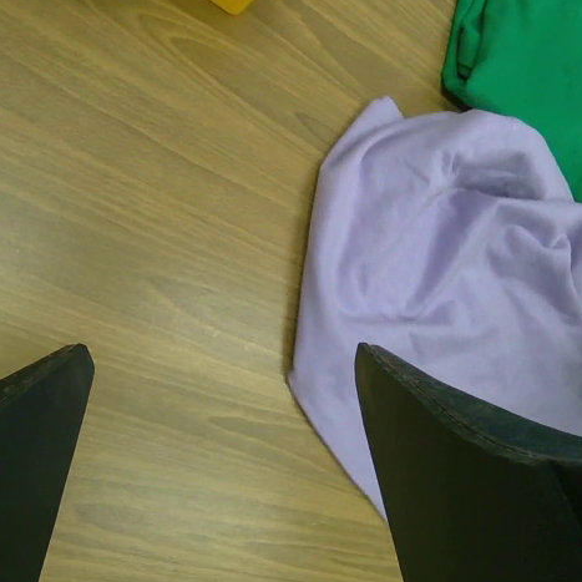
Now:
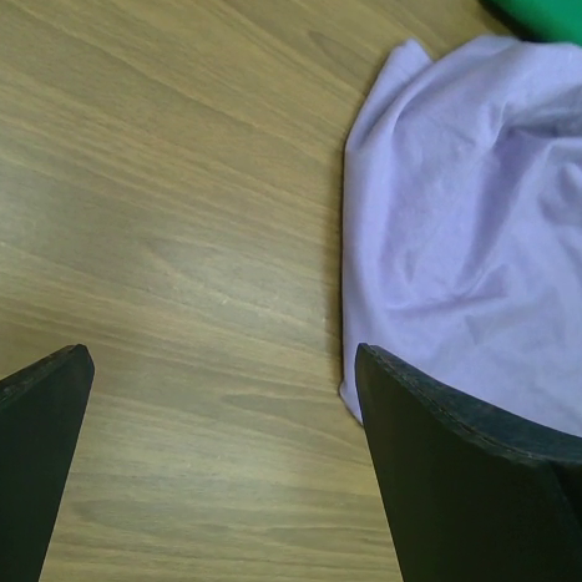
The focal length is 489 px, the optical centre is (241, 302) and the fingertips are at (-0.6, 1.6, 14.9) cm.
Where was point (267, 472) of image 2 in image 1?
[247, 489]
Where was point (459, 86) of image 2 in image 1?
[420, 135]
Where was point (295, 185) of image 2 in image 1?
[280, 238]
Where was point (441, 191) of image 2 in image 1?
[397, 216]
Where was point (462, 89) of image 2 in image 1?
[423, 136]
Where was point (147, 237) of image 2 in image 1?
[152, 276]
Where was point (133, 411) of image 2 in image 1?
[131, 426]
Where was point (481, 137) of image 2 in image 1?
[434, 177]
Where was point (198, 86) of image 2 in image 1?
[202, 154]
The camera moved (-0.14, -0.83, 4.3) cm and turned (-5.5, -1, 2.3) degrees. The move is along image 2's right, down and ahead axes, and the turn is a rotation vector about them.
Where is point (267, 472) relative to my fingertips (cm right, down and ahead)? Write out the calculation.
Match in image 1: (247, 489)
Lens distortion: small
Without the rotation = (247, 489) rotated by (5.5, 1, -2.3) degrees = (262, 436)
Disparity in y = 436 − 472 = -36 px
Pixels from centre = 436 − 302 = 134 px
Depth = (focal length × move down − pixels from centre × move ahead) / disparity = (489 × (-0.83) − 134 × 4.3) / (-36) = (-405.87 − 576.2) / (-36) = -982.07 / (-36) = 27.3 cm
Right of the camera = (x − centre x) × depth / focal length = (267 − 241) × 27.3 / 489 = 1.5 cm
Down from the camera = (y − centre y) × depth / focal length = (472 − 302) × 27.3 / 489 = 9.5 cm
Offset = (right, down, depth) − fingertips = (1.5, 9.5, 27.3) − (-0.6, 1.6, 14.9) = (2.1, 7.9, 12.4) cm
Between the fingers? no
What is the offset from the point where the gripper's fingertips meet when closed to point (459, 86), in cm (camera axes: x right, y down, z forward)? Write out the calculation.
Match in image 1: (420, 135)
Lens distortion: small
Without the rotation = (420, 135) rotated by (5.5, 1, -2.3) degrees = (429, 72)
Disparity in x = 429 − 459 = -30 px
Pixels from centre = 429 − 241 = 188 px
Depth = (focal length × move right − pixels from centre × move ahead) / disparity = (489 × (-0.14) − 188 × 4.3) / (-30) = (-68.46 − 808.4) / (-30) = -876.86 / (-30) = 29.2 cm
Right of the camera ≈ 13.2 cm
Down from the camera ≈ -13.0 cm
Offset = (right, down, depth) − fingertips = (13.2, -13.0, 29.2) − (-0.6, 1.6, 14.9) = (13.8, -14.6, 14.3) cm
Between the fingers? no
